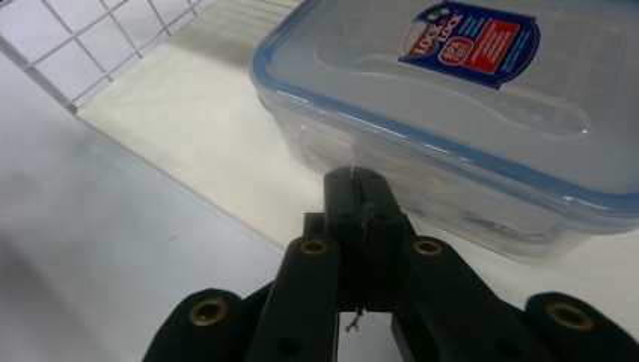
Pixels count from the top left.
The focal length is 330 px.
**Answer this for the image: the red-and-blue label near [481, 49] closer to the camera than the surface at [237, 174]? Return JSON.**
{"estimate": true}

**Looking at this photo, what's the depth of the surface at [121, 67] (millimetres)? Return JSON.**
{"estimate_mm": 211}

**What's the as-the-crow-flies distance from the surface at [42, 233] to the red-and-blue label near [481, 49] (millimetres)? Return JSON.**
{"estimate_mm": 209}

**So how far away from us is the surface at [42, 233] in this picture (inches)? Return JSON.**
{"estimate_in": 6.5}

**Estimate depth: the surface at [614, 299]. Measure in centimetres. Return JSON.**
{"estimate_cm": 10.3}

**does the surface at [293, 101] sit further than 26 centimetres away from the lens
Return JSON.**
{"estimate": false}

